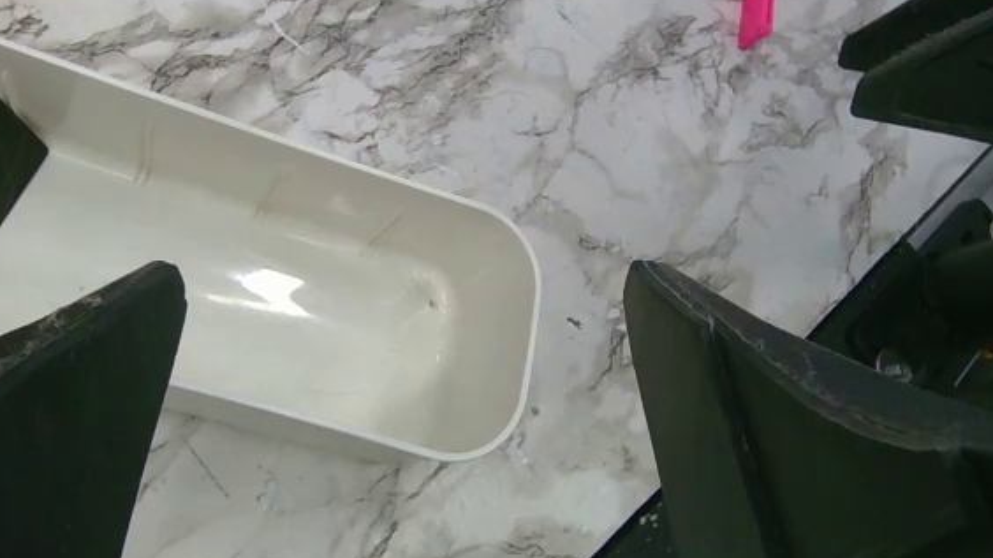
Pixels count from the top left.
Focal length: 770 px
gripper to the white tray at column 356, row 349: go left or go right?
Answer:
Left.
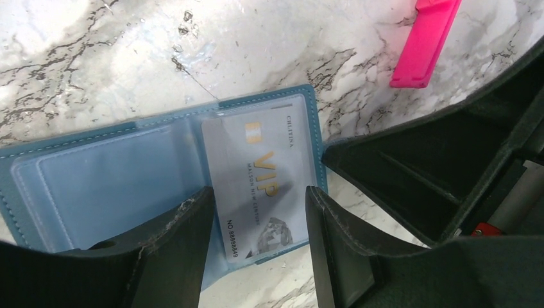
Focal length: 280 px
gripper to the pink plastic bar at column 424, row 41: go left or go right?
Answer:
Right.
